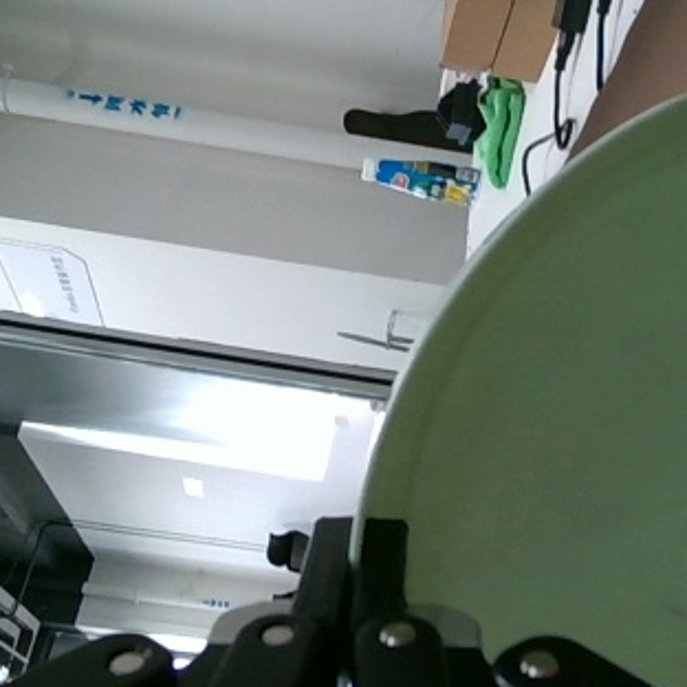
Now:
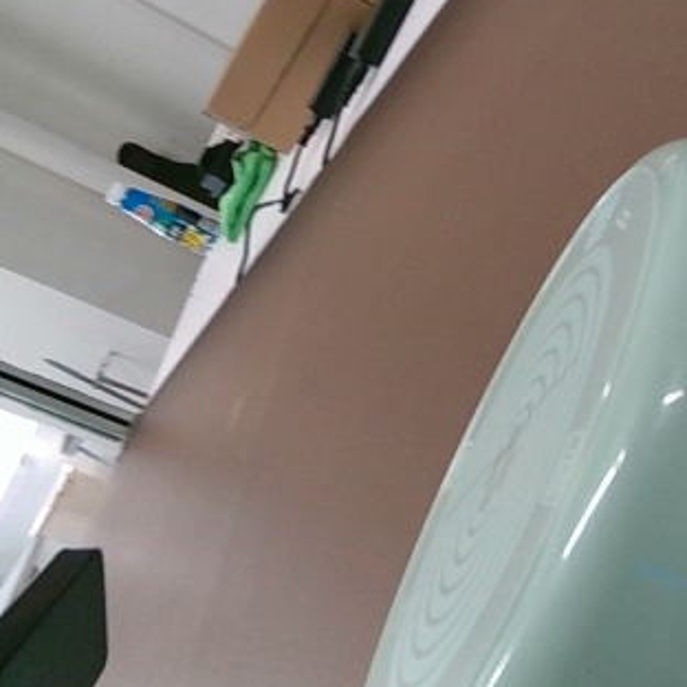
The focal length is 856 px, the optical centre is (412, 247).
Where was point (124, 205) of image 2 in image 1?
[379, 179]
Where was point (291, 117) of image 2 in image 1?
[533, 42]
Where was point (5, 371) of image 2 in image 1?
[322, 367]
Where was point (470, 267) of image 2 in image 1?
out of view
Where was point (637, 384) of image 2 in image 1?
out of view
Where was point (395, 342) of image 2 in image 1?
out of view
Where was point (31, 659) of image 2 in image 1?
on the gripper
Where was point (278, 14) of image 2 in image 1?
out of view
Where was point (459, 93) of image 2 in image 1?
out of view
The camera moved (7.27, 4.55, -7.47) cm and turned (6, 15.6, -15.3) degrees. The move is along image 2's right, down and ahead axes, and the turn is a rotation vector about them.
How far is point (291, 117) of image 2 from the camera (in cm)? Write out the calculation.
Same point in image 1: (533, 42)
Lens distortion: small
Without the rotation = (533, 42) rotated by (-6, -15.6, 15.3) degrees = (338, 143)
Parallax in x = 338 − 291 = 47 px
Pixels from centre = 338 − 412 = -74 px
Depth = (focal length × move right − pixels from centre × move ahead) ÷ parallax = (856 × 7.27 − (-74) × (-7.47)) ÷ 47 = (6223.12 − 552.78) ÷ 47 = 5670.34 ÷ 47 = 120.6 cm
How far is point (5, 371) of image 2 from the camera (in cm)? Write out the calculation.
Same point in image 1: (322, 367)
Lens distortion: small
Without the rotation = (322, 367) rotated by (-6, -15.6, 15.3) degrees = (26, 408)
Parallax in y = 408 − 371 = 37 px
Pixels from centre = 408 − 247 = 161 px
Depth = (focal length × move down − pixels from centre × move ahead) ÷ parallax = (856 × 4.55 − 161 × (-7.47)) ÷ 37 = (3894.8 − (-1202.67)) ÷ 37 = 5097.47 ÷ 37 = 137.8 cm
